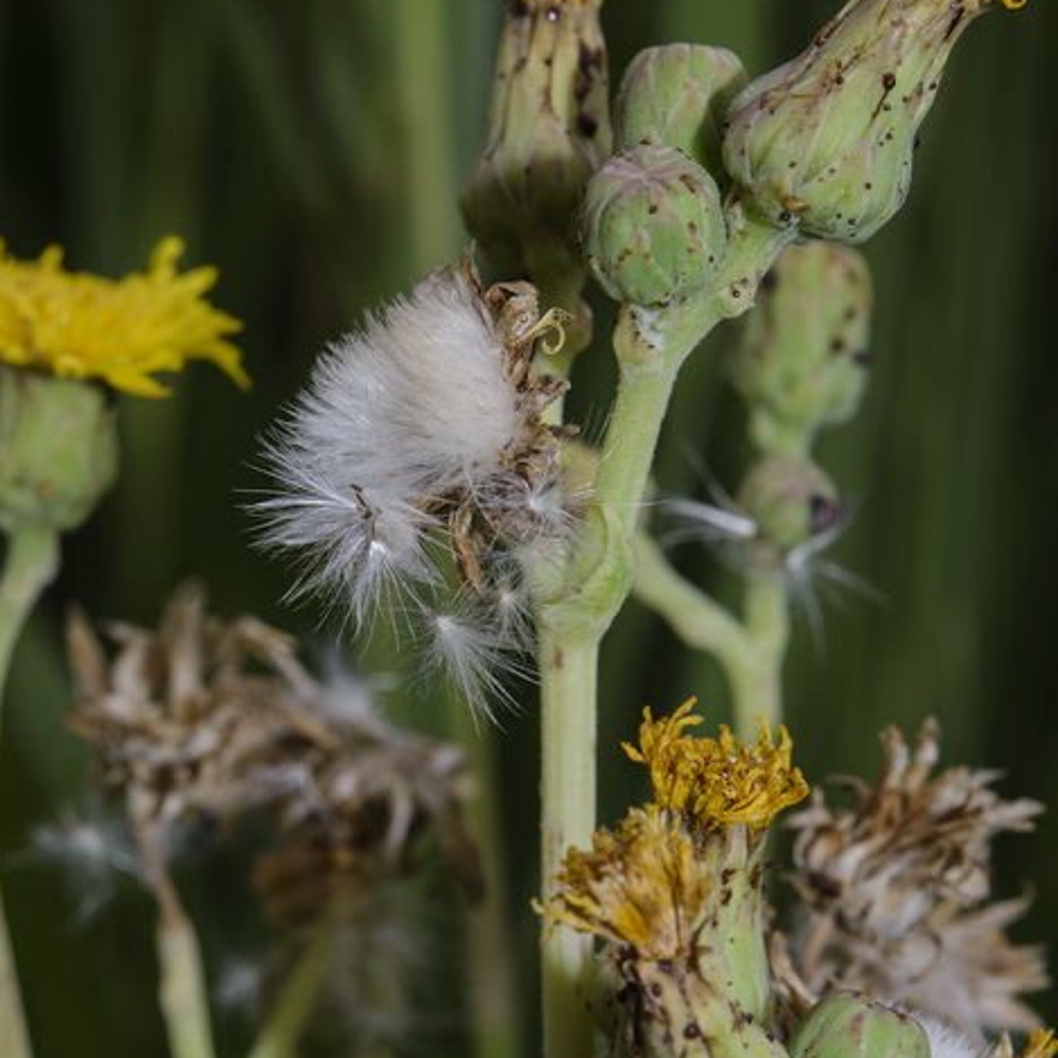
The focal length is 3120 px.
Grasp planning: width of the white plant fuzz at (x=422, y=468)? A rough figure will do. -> ~2 centimetres
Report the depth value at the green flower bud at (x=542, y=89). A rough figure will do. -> ~18 centimetres
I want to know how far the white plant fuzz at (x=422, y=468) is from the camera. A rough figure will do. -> ~17 centimetres
